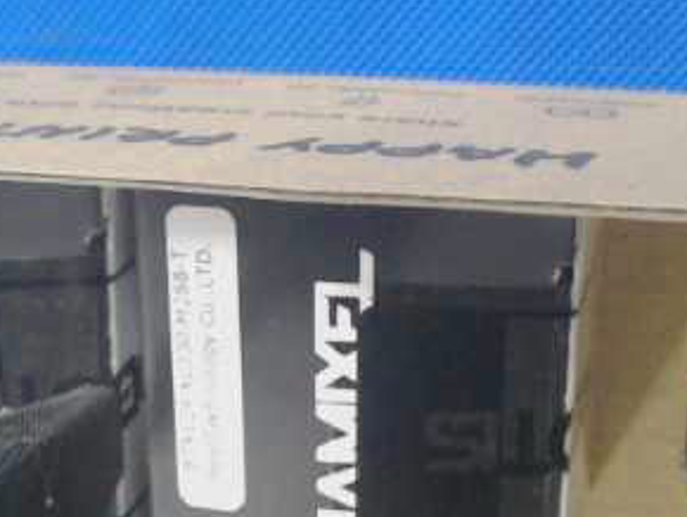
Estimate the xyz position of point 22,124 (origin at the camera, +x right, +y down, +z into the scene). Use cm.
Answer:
(-3.7, -1.5, 17.9)

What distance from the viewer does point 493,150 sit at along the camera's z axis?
166 mm

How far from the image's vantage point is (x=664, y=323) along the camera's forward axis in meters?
0.215

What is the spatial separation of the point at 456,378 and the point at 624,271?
2.28 inches

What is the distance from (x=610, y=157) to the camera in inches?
6.43

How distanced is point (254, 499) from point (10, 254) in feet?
0.126

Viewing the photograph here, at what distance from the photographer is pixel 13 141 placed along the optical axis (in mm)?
169

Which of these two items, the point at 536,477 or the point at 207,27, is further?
the point at 207,27

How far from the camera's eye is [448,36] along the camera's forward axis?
214 mm

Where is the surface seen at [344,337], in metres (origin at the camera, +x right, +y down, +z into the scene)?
(0.000, 0.009, 0.166)

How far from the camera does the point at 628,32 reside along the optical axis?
8.22 inches

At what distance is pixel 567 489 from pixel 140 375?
0.049 meters

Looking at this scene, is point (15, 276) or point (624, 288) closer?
point (15, 276)

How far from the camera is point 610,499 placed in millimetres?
223

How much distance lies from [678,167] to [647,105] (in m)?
0.041

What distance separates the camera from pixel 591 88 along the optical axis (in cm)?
21.1

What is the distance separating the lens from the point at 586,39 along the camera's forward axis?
8.27 inches

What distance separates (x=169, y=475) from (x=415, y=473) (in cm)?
2.9

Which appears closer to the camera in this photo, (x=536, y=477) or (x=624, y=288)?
(x=536, y=477)

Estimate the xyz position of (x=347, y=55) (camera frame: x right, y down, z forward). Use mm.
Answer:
(1, -28, 217)
